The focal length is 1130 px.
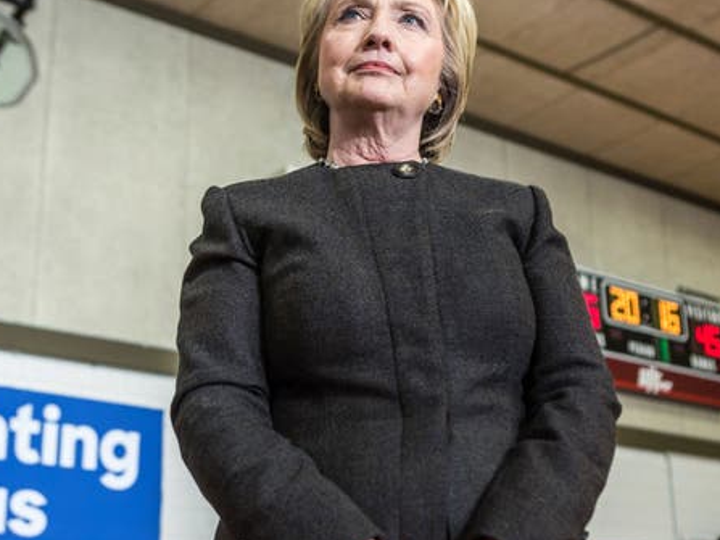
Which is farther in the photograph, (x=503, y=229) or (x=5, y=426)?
(x=5, y=426)

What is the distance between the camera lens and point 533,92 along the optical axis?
8811 millimetres

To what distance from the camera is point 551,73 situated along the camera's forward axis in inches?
335

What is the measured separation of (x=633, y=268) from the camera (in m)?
9.83

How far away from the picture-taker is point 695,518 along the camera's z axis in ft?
31.1

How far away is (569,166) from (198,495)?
4718 millimetres

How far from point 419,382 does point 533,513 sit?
157mm

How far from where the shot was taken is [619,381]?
882cm

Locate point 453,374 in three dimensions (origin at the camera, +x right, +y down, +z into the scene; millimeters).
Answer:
(85, 95, 1028)

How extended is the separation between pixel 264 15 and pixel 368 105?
6632 millimetres

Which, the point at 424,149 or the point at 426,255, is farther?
the point at 424,149

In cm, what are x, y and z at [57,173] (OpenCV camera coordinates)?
(-180, -57, 670)

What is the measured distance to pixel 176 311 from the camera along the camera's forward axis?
7049 mm

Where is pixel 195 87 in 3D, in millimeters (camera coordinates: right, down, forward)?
(-1093, -1210, 7533)

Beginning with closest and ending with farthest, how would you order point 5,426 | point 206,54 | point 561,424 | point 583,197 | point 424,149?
point 561,424, point 424,149, point 5,426, point 206,54, point 583,197

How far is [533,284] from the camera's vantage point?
1.14 metres

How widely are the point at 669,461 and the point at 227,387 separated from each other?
29.2 feet

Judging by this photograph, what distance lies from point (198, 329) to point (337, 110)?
1.08ft

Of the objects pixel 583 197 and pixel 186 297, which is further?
pixel 583 197

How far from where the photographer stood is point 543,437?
102cm

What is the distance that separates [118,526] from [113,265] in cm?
156

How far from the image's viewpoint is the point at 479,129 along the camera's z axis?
917cm

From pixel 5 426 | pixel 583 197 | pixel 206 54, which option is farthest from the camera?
pixel 583 197
